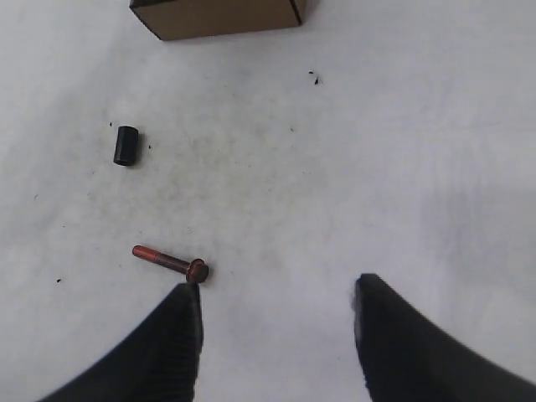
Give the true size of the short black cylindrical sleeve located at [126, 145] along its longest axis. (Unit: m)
I'd put the short black cylindrical sleeve located at [126, 145] at 0.036 m.
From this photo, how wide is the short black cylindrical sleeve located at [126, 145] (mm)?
20 mm or so.
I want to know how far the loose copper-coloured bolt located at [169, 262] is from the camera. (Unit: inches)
It's roughly 13.3 in from the lens.
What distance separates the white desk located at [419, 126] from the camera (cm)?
I'd say 31.4 cm.
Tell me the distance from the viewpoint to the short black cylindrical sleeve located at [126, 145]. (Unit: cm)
That's 38.0 cm.
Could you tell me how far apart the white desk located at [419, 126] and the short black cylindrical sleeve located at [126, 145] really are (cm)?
Close to 25.5 cm.
